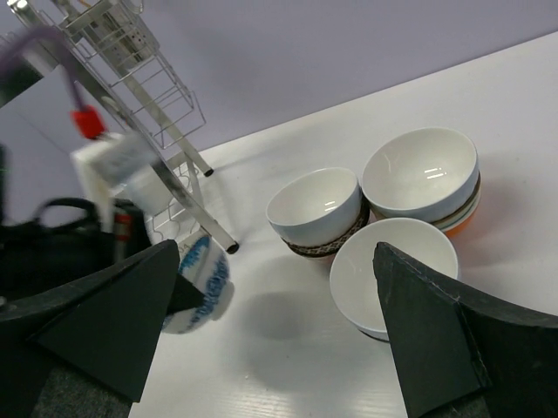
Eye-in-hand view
> Can you estimate how wide the small white bowl at (316,208) actually is?
10.6 cm
> Distance, the dish rack at (158,111) to the small white bowl at (316,208)?
39.7 cm
> Compute the depth of the small white bowl at (316,208) in camera coordinates.
44.3 cm
> From the camera, how far is the dish rack?
65.0 cm
